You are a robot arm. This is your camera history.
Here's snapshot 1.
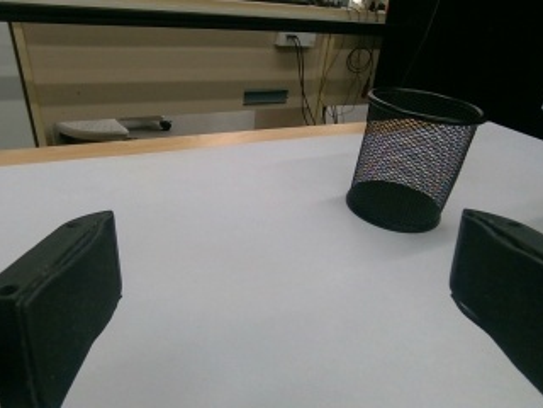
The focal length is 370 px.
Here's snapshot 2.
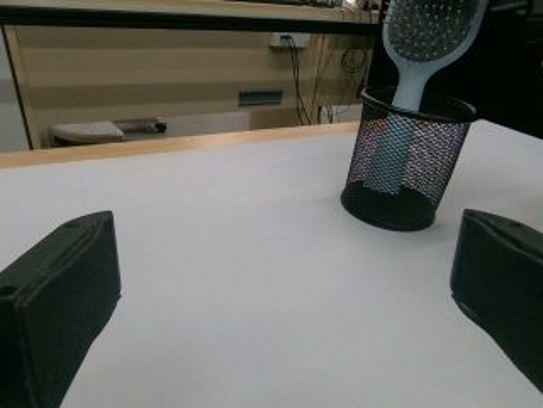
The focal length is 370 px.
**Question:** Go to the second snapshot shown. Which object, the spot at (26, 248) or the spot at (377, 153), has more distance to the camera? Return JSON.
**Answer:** {"answer": "spot at (377, 153)"}

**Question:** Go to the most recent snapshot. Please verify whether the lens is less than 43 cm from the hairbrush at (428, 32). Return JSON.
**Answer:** {"answer": true}

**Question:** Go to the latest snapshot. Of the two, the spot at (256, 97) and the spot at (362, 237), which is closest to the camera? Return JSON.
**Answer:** {"answer": "spot at (362, 237)"}

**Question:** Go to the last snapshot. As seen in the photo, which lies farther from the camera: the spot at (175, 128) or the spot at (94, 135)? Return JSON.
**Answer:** {"answer": "spot at (175, 128)"}

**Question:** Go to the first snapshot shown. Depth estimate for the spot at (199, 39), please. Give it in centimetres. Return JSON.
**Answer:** {"answer_cm": 134.1}

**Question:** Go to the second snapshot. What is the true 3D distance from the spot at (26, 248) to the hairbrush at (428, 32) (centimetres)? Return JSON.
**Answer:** {"answer_cm": 33.9}

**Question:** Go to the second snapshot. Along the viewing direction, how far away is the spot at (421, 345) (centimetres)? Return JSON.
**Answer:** {"answer_cm": 20.8}

